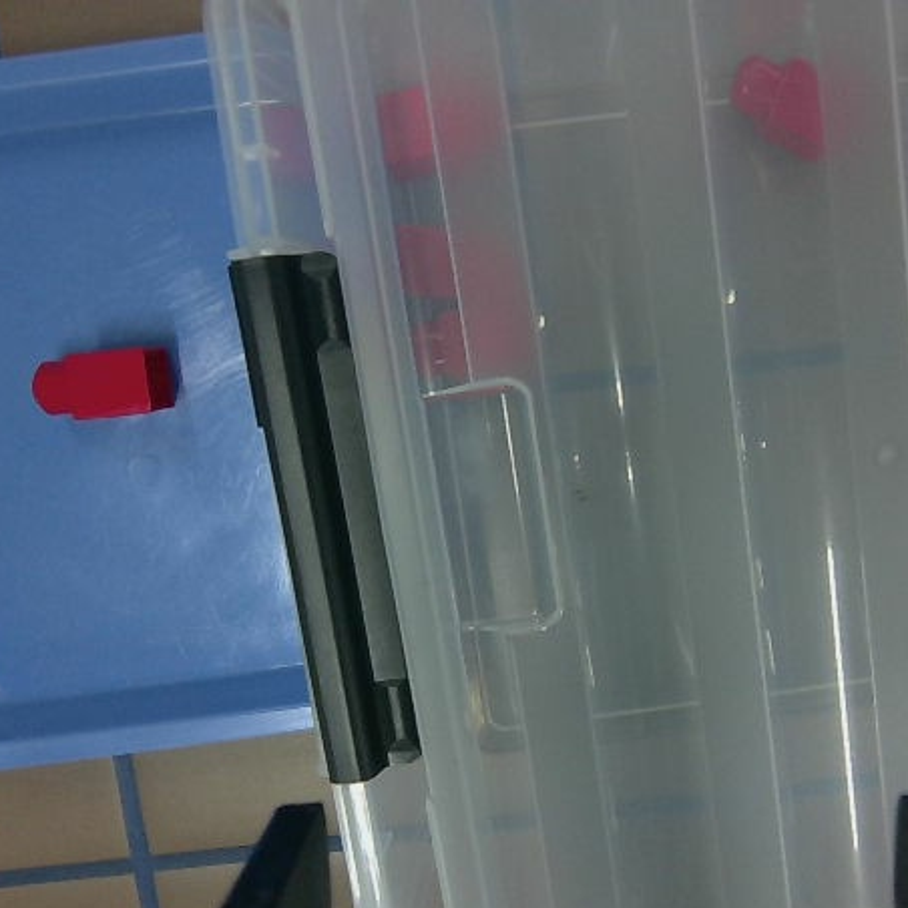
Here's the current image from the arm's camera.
The distance separating the lid near (93,591) from the fingertips is 40.0 cm.
